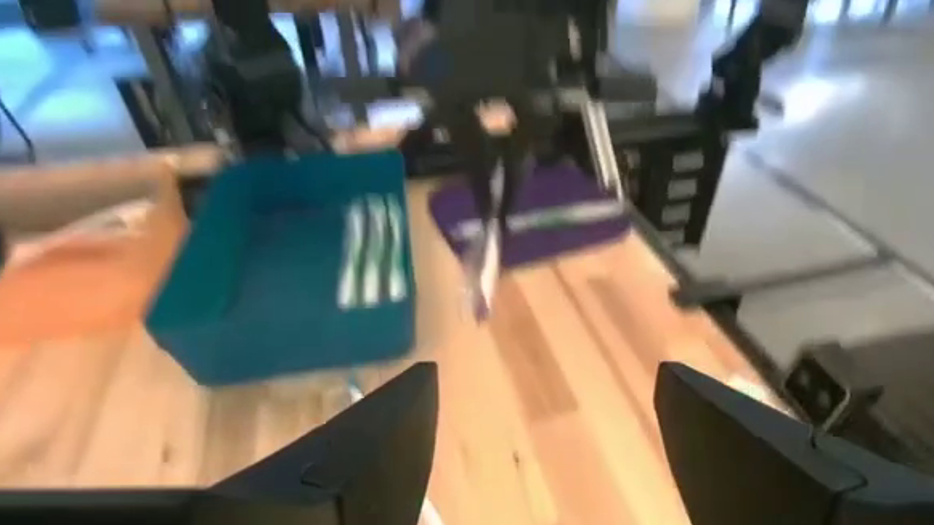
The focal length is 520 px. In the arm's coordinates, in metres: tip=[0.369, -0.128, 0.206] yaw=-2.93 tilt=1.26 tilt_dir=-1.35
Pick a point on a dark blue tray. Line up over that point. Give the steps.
Dark blue tray: at (251, 321)
Where the gripper would land: below the picture
Offset right in the picture ~ -0.189 m
Offset up in the picture ~ 0.189 m
Picture right, in the arm's axes = (cos(yaw), sin(yaw)) = (cos(-2.93), sin(-2.93)) = (-0.978, -0.210)
Picture up, in the arm's axes = (-sin(yaw), cos(yaw)) = (0.210, -0.978)
Move = offset right * picture right + offset up * picture up = -0.189 * (-0.978, -0.210) + 0.189 * (0.210, -0.978) = (0.225, -0.145) m
Goal = tip + move = (0.369, -0.128) + (0.225, -0.145) = (0.594, -0.273) m
Length of the move = sqrt(0.225**2 + (-0.145)**2) = 0.268 m
Already lined up (within 0.02 m)? 0.268 >= 0.02, so no
